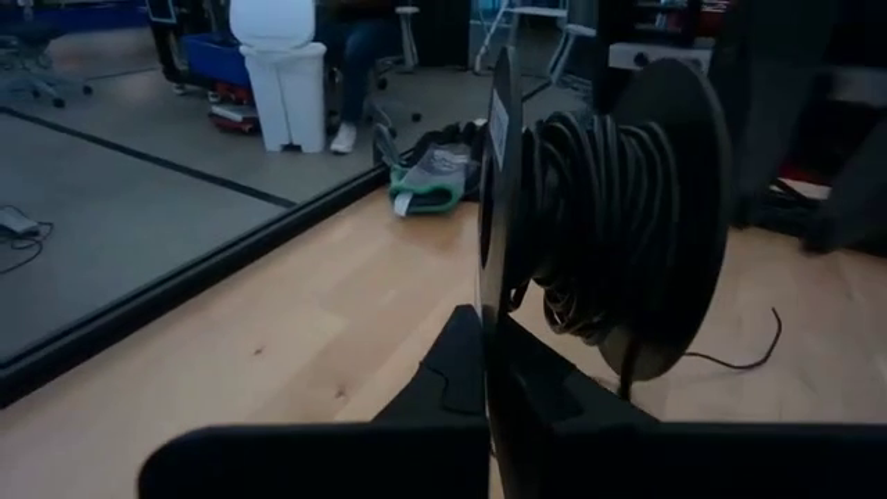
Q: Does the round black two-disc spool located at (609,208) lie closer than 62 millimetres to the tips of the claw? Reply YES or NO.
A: YES
